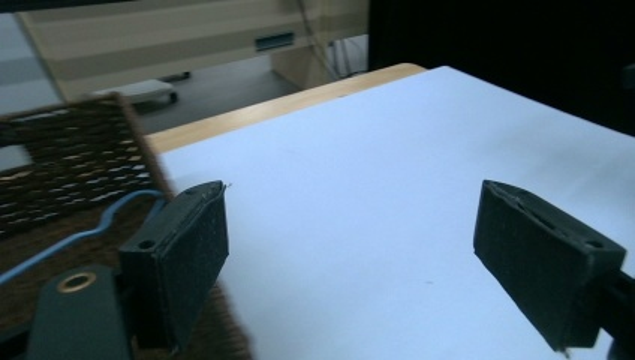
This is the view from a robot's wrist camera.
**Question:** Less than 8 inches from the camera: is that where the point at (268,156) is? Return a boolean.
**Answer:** False

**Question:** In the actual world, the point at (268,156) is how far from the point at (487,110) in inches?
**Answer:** About 14.9 inches.

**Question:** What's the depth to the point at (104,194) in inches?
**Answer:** 14.0 inches from the camera.

